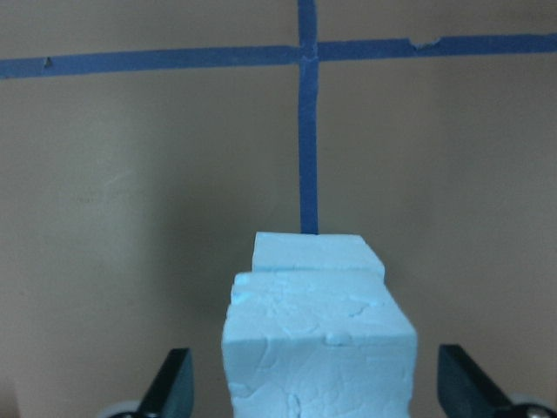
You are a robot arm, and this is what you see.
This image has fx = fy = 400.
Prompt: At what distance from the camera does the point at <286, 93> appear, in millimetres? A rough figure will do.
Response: 217 mm.

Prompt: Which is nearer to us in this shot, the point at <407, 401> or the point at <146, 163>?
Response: The point at <407, 401>.

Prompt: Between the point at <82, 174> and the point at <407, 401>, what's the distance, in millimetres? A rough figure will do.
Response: 197 mm.

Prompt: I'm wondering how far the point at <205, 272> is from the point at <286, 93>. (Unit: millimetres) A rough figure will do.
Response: 112 mm.

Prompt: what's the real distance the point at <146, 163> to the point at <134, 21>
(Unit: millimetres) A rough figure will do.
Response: 74 mm.

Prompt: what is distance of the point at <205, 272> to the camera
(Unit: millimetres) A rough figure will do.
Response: 237 mm.

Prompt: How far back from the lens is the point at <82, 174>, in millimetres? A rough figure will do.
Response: 226 mm.

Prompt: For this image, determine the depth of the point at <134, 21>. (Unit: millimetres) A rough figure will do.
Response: 210 mm.

